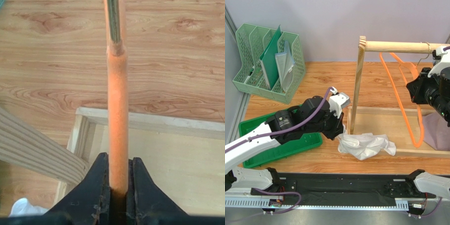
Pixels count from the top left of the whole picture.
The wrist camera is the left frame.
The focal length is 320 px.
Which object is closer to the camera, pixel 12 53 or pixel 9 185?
pixel 9 185

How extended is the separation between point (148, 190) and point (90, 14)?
0.671 metres

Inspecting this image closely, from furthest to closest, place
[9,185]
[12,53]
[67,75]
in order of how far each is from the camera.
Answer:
[12,53] > [67,75] > [9,185]

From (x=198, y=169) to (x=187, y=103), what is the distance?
4.98 inches

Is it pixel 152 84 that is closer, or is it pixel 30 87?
pixel 152 84

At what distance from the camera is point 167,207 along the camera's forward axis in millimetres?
86

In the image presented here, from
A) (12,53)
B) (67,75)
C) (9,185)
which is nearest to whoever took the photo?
(9,185)

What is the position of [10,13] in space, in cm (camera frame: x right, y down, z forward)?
(-24.0, -23.5, 77.2)

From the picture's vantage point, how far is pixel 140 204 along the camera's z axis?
88 millimetres

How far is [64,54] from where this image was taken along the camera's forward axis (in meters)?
0.700

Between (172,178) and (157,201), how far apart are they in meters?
0.483

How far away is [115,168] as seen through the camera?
0.344 ft

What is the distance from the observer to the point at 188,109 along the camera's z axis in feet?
1.960

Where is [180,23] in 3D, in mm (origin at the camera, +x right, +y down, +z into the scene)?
(143, -186, 666)

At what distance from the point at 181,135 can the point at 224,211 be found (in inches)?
5.87

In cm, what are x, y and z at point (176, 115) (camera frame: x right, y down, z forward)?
(12.2, 0.6, 59.9)

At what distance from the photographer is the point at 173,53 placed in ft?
2.117

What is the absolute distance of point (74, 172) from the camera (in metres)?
0.502

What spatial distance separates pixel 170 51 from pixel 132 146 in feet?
0.693

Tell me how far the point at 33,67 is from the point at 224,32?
0.406 m

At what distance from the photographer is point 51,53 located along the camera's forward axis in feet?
2.324

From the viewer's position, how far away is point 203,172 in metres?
0.548
